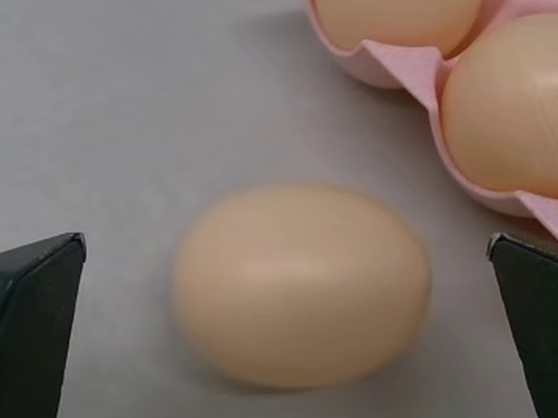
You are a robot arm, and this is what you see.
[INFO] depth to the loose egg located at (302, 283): 9.9 cm
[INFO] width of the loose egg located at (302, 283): 4.5 cm
